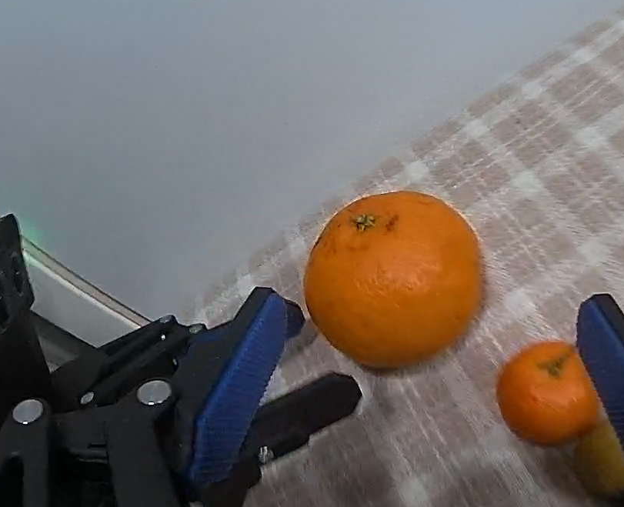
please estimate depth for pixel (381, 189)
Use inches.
~10.0 in.
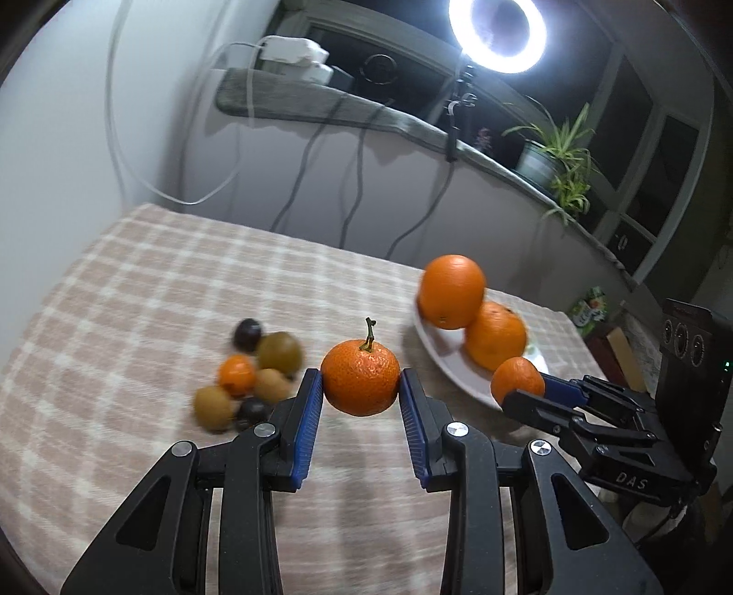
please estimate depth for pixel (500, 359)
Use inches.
~9.5 in.
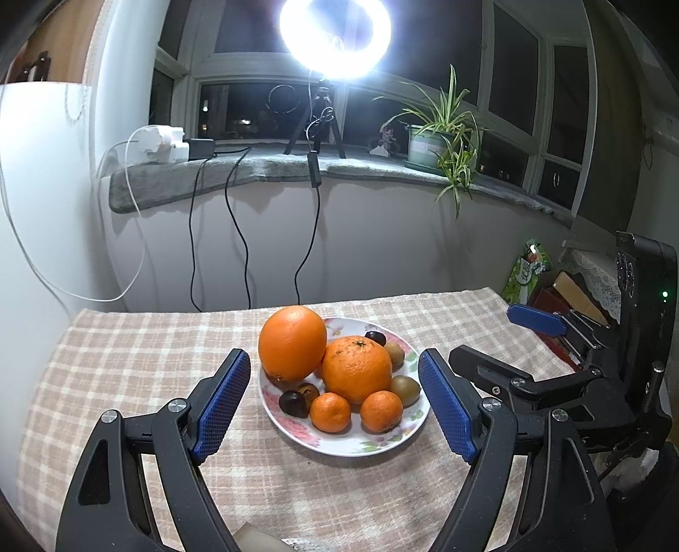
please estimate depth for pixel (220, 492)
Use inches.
~6.0 in.
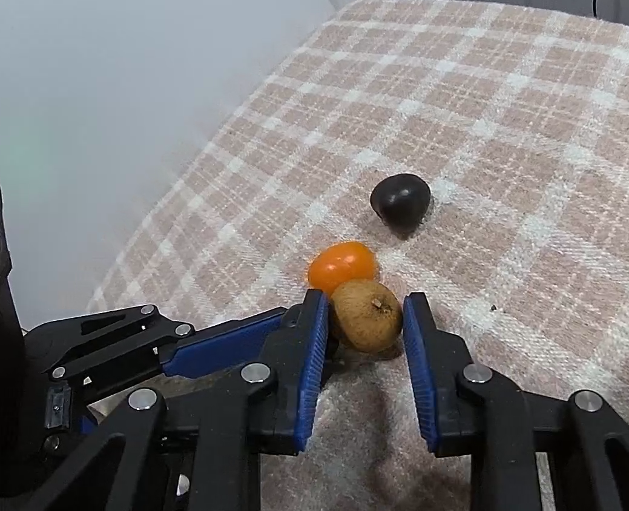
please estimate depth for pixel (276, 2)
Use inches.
~10.9 in.
